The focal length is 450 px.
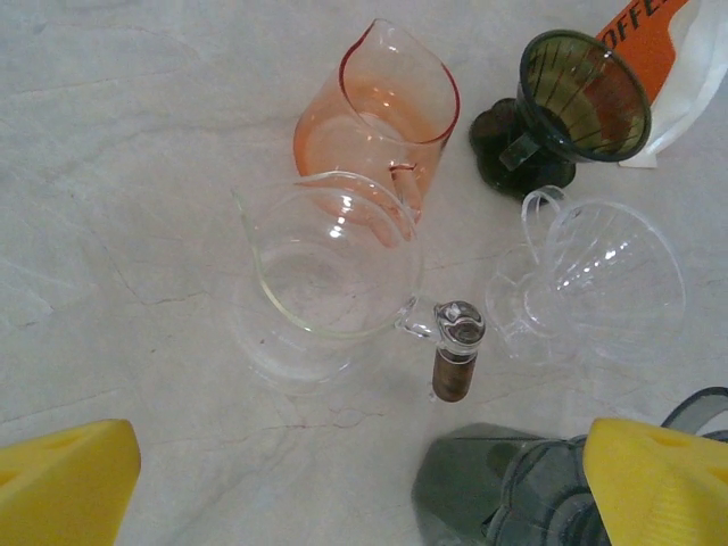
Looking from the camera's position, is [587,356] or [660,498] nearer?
[660,498]

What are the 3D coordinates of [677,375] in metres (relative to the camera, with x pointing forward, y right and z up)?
(0.357, 0.259, -0.082)

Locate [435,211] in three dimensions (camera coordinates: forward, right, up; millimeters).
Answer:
(340, 59, 48)

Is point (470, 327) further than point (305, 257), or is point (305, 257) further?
point (305, 257)

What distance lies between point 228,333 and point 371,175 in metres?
0.150

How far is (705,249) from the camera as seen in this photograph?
1.338 ft

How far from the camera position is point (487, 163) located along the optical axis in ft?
1.148

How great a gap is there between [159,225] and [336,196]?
0.391 ft

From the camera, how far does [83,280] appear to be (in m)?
0.260

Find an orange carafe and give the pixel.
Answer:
(381, 108)

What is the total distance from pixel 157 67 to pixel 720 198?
0.519 metres

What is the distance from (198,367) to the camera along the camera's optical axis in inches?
10.36

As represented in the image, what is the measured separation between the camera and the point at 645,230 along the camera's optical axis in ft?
0.940

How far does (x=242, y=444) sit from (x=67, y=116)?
0.236 m

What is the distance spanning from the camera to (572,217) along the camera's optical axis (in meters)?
0.283

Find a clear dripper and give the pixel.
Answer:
(597, 279)

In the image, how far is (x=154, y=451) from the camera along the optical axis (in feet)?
0.802

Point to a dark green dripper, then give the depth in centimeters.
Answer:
[575, 102], 34.6 centimeters

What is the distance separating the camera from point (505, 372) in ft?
1.039

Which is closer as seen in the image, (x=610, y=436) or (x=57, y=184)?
(x=610, y=436)

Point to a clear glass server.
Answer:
[331, 274]
